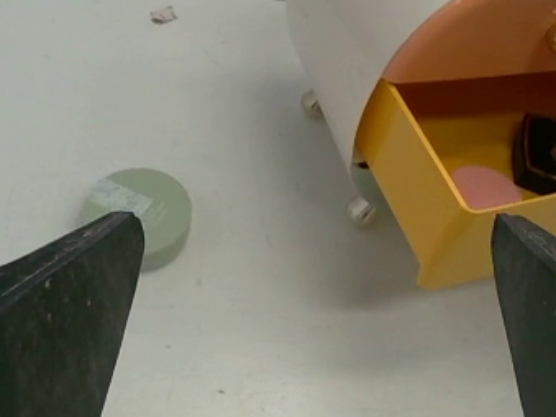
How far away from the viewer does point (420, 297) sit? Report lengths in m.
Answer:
0.494 m
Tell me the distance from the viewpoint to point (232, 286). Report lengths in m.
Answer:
0.480 m
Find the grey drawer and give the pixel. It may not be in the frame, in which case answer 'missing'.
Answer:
missing
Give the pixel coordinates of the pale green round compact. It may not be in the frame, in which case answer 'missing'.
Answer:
(166, 209)
